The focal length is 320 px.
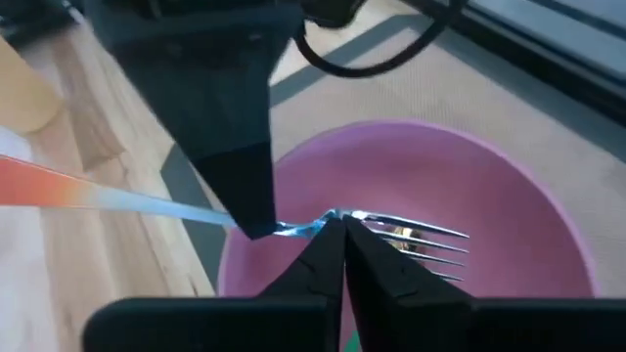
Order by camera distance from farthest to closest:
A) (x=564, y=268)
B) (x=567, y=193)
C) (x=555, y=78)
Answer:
1. (x=555, y=78)
2. (x=567, y=193)
3. (x=564, y=268)

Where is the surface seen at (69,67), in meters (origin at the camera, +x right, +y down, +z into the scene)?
(-0.293, -0.132, 0.380)

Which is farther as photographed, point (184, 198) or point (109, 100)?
point (109, 100)

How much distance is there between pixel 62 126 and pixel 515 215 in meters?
0.403

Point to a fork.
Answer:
(133,199)

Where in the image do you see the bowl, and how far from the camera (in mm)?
(509, 225), 148 mm

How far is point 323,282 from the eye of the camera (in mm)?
64

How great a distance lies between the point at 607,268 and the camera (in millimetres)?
182

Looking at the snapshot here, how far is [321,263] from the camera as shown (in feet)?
0.239

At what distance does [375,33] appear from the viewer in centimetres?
32.0

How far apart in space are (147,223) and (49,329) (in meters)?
0.091

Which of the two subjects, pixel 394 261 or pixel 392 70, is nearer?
pixel 394 261

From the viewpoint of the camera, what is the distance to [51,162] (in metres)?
0.303

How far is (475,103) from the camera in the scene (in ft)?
0.841

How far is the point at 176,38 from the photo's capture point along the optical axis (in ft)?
0.251

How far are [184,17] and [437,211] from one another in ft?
0.497

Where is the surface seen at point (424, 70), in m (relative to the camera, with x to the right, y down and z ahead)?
(0.099, -0.095, 0.283)

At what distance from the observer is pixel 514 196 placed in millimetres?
147

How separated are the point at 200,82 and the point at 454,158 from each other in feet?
0.421
